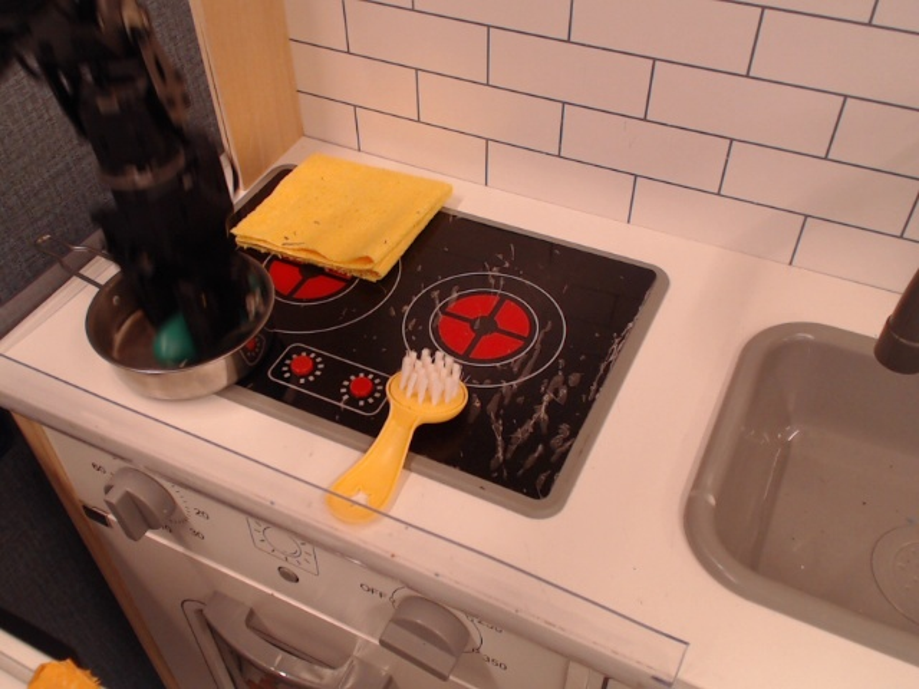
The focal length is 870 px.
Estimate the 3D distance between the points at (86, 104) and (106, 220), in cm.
8.6
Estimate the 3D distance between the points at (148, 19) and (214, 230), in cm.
10.4
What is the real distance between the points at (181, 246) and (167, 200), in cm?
2.6
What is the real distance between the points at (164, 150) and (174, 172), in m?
0.01
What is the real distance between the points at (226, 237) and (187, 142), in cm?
4.8
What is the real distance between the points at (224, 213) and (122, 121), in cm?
7.6
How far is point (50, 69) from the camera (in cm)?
36.1
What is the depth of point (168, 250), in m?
0.42
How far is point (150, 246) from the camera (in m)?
0.42
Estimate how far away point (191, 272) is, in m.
0.44
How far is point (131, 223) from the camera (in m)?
0.42
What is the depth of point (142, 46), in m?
0.35
